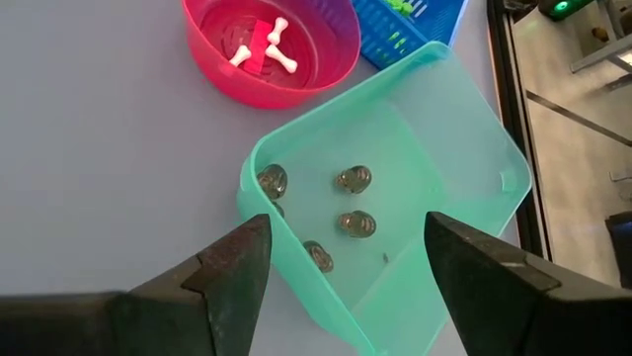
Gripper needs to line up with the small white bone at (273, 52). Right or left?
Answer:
Left
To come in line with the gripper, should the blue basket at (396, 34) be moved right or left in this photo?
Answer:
Left
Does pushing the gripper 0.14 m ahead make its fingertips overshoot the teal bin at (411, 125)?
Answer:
Nope
